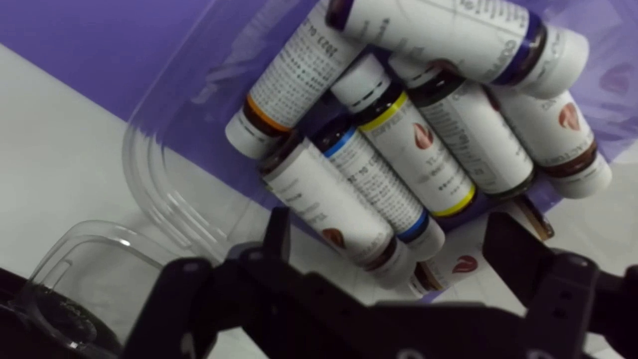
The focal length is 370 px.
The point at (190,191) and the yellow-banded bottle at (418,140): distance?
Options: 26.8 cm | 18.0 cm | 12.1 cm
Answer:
12.1 cm
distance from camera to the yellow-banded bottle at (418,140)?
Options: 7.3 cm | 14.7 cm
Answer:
14.7 cm
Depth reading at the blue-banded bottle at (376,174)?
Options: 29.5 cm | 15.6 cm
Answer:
15.6 cm
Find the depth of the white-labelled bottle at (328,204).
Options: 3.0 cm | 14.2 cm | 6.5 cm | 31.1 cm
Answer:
14.2 cm
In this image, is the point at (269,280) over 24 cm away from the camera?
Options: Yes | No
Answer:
No
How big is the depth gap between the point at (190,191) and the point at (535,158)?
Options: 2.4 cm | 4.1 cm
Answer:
4.1 cm
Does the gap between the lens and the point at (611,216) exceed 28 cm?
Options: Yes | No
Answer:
No
